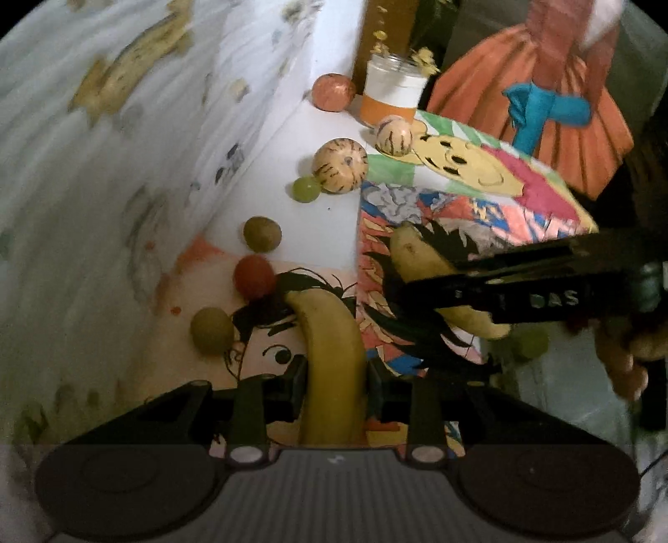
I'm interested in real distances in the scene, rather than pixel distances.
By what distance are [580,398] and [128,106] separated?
34.4 cm

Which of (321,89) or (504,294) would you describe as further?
(321,89)

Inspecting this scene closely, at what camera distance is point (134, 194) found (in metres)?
0.10

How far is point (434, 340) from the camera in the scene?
208mm

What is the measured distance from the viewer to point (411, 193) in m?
0.30

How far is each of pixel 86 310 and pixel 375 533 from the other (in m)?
0.11

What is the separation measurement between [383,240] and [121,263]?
0.20 metres

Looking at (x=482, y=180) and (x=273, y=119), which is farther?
(x=482, y=180)

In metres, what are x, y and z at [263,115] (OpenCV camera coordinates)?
(-0.058, -0.139, 0.216)

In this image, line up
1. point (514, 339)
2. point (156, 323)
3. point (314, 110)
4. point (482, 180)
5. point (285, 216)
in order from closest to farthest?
point (156, 323)
point (514, 339)
point (285, 216)
point (482, 180)
point (314, 110)

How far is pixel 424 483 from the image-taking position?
4.9 centimetres

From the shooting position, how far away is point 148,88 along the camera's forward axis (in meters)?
0.08

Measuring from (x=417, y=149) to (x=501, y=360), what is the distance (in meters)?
0.30

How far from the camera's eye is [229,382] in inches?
6.61

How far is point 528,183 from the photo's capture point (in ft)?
1.25

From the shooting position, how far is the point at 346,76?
38.3cm

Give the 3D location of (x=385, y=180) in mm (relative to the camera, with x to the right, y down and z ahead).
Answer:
(53, -116, 314)

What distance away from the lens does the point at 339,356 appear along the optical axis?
13.6 cm

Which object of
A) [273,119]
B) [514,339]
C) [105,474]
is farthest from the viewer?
[273,119]

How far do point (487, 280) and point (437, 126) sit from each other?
1.293 feet

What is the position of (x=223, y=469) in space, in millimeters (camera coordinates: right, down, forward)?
(-23, 37, 53)

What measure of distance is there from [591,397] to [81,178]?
0.36 meters

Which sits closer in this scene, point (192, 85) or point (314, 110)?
point (192, 85)
